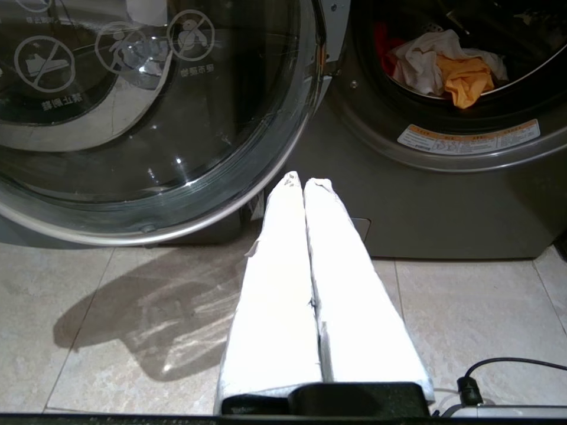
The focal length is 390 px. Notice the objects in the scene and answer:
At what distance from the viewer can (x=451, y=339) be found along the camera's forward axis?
78.4 cm

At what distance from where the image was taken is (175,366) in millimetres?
720

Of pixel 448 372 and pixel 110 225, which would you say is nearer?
pixel 110 225

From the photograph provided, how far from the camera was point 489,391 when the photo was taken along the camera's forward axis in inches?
28.23

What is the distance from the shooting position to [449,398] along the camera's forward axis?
27.74 inches

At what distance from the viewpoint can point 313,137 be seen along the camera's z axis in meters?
0.66

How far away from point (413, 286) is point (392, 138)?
359 mm

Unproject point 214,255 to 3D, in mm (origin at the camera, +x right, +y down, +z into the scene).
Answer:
(-163, 99, 895)

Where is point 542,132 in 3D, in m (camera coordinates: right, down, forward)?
(0.445, -0.138, 0.678)

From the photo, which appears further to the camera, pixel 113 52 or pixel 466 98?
pixel 466 98

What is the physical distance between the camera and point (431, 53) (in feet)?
2.58

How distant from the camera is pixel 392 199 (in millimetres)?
756

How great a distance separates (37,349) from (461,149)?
88.7 centimetres

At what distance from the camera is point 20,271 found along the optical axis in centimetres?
85.0

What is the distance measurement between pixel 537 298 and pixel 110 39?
94.3 centimetres

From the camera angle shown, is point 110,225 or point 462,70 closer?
point 110,225

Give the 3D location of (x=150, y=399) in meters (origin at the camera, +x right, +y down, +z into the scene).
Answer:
(-0.239, 0.338, 0.678)

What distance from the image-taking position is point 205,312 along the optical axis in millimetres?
798

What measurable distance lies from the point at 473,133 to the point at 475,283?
0.37 metres

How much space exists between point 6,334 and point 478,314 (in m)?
0.97

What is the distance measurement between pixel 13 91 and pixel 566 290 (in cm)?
106.5
